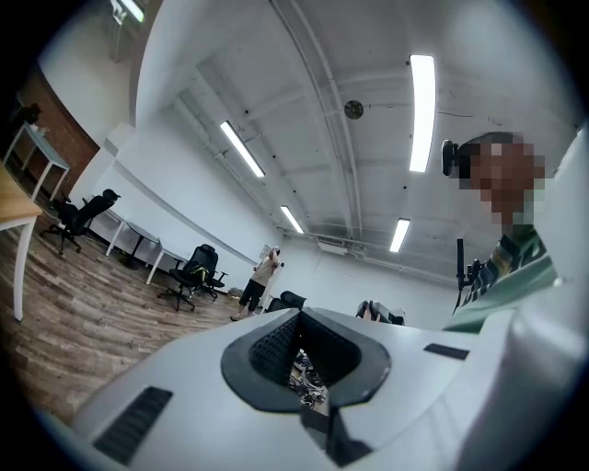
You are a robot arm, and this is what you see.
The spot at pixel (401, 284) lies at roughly 355.6 cm from the camera.
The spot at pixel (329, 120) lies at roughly 170.6 cm from the camera.
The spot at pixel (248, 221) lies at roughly 430.8 cm from the camera.
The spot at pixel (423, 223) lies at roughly 271.4 cm from the camera.
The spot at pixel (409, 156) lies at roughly 177.8 cm from the camera.
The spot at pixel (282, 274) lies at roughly 527.6 cm from the camera.
